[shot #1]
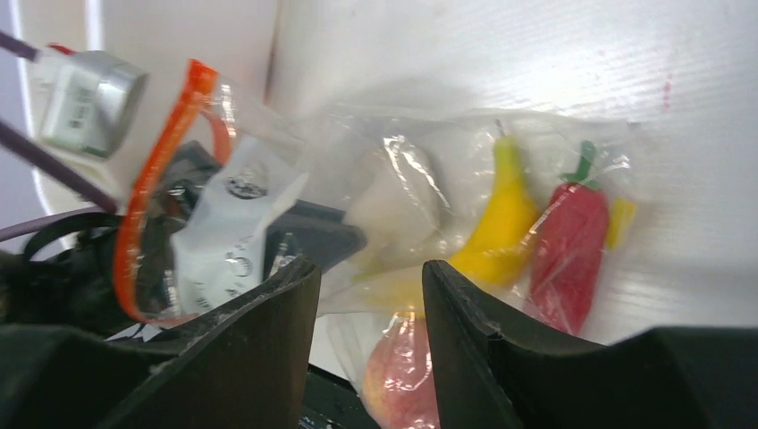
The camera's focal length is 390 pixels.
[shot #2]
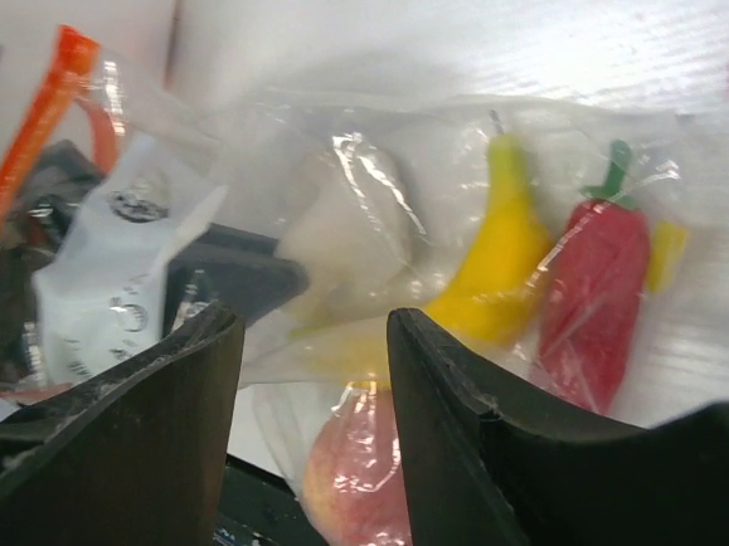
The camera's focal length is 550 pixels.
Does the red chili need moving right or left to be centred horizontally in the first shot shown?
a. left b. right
a

